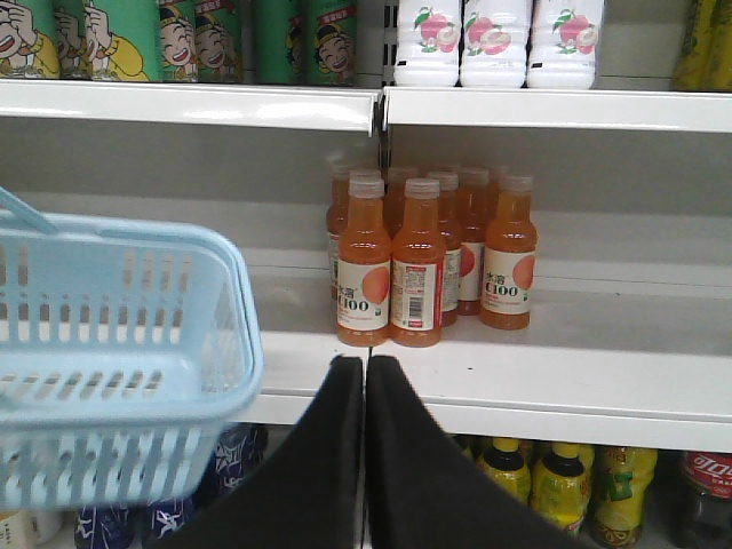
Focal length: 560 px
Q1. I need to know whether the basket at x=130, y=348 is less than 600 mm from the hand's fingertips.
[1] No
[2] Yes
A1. [2]

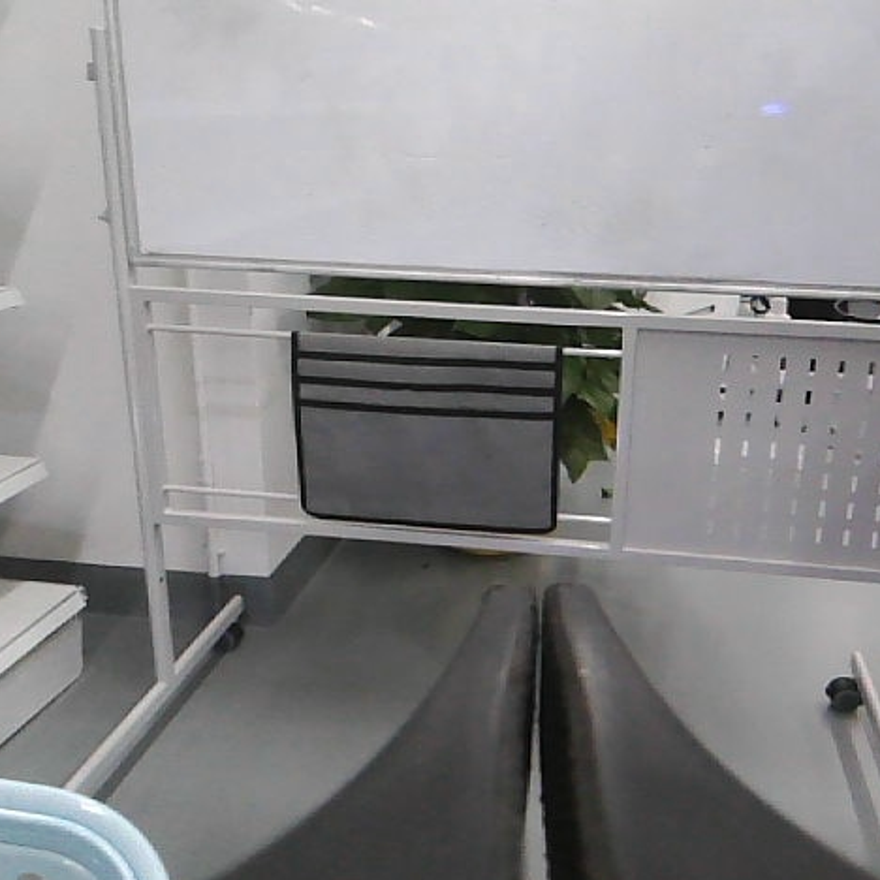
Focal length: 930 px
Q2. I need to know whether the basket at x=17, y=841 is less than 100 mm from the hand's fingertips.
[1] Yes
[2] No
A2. [2]

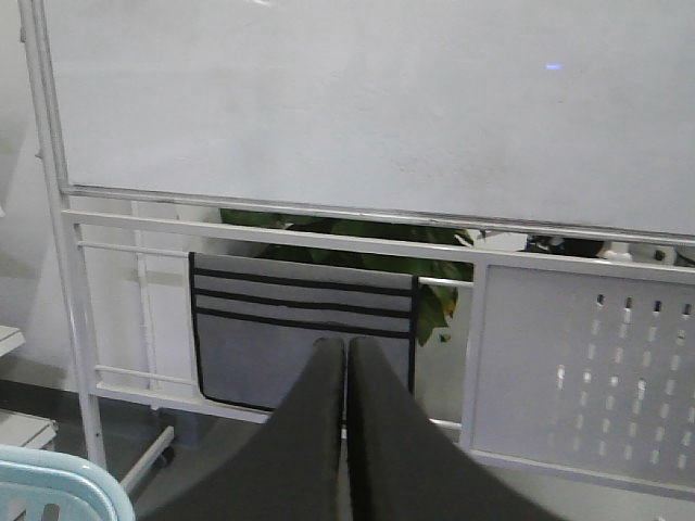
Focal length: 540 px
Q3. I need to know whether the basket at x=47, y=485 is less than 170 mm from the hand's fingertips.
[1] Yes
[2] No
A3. [2]

